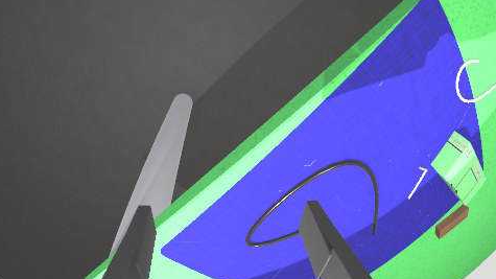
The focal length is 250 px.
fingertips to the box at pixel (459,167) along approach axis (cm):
7
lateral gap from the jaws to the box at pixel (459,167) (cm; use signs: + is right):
30
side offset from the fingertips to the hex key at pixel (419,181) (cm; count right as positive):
26
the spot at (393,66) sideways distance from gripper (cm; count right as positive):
16
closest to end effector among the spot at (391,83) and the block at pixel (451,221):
spot at (391,83)
